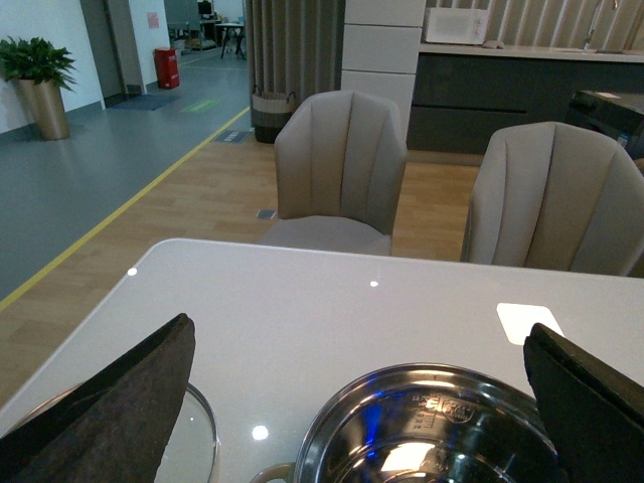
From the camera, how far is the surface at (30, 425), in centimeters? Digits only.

6.4

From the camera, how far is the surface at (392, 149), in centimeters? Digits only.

132.6

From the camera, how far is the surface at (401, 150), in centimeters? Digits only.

131.4

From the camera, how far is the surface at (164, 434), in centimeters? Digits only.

8.6

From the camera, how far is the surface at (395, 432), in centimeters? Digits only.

37.0

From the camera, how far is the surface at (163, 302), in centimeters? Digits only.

66.6

